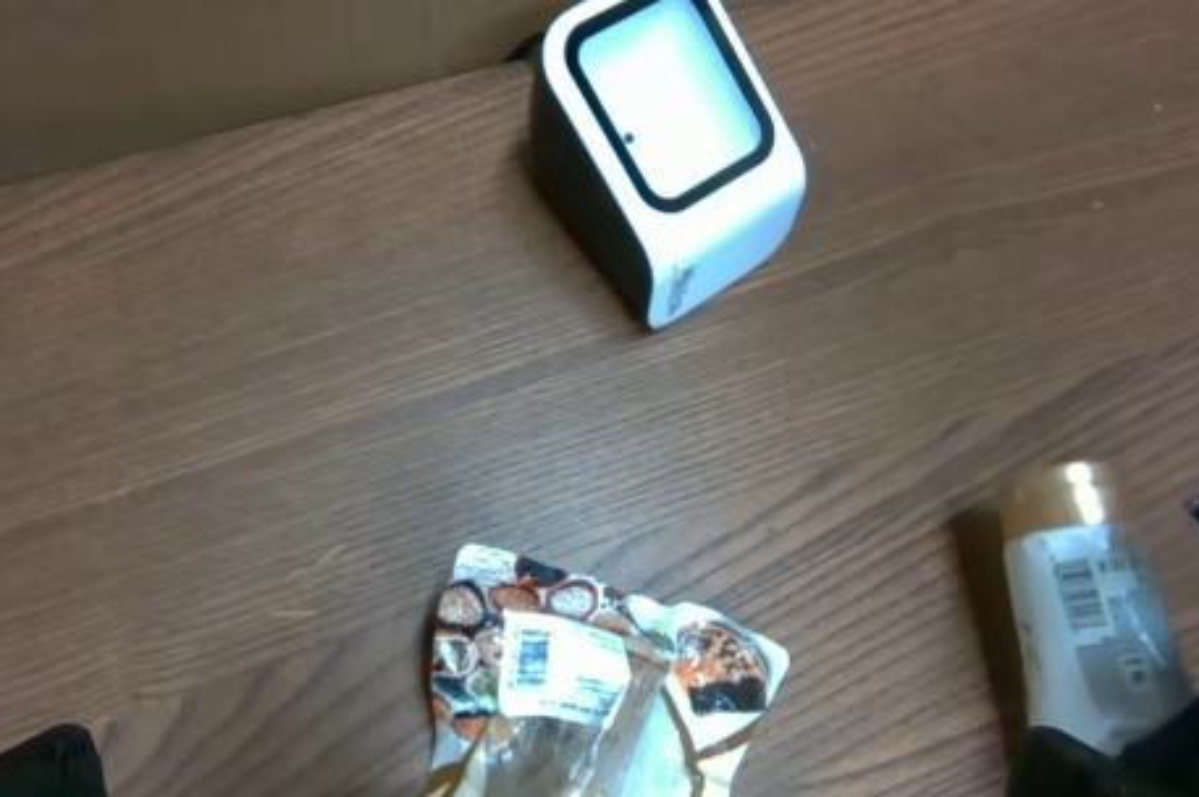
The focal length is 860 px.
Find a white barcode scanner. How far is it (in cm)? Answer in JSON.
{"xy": [662, 142], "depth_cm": 34.9}
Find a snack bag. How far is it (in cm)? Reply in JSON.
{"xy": [541, 633], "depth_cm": 33.3}
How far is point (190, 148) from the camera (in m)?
0.41
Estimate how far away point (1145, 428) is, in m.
0.42
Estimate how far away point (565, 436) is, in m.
0.39
